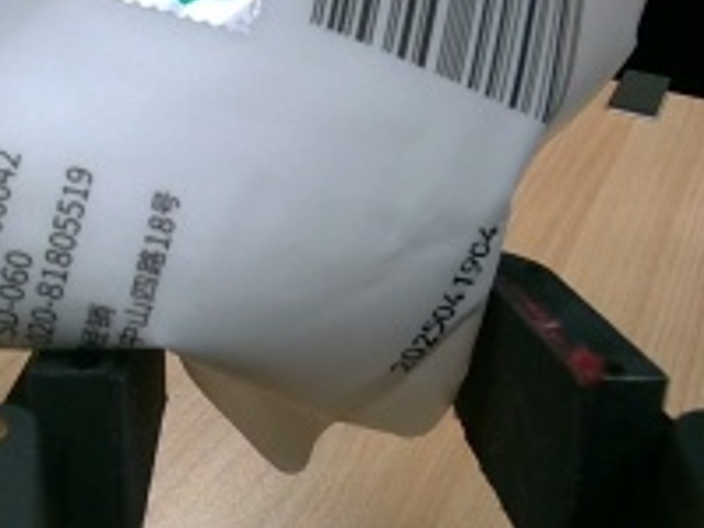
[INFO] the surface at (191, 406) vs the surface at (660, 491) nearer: surface at (660, 491)
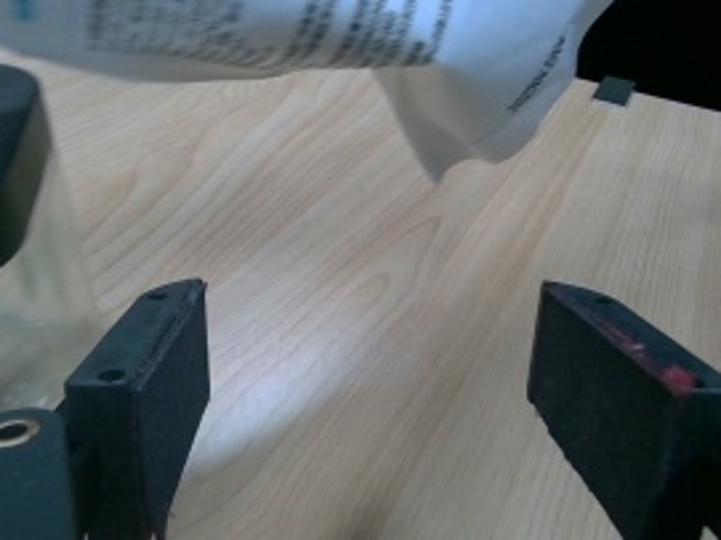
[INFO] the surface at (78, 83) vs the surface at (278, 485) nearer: surface at (278, 485)
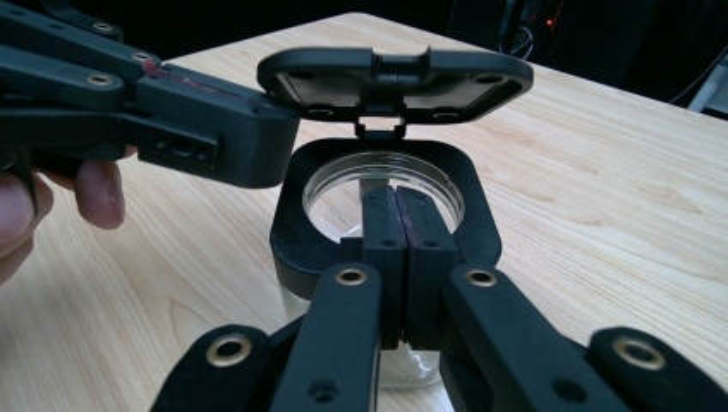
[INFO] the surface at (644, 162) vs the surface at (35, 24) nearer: surface at (35, 24)
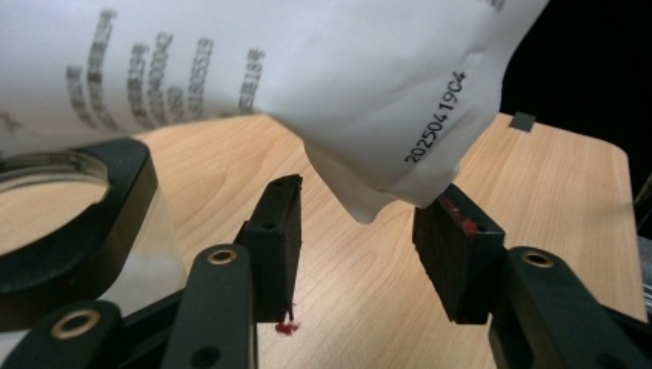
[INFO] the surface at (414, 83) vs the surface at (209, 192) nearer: surface at (414, 83)
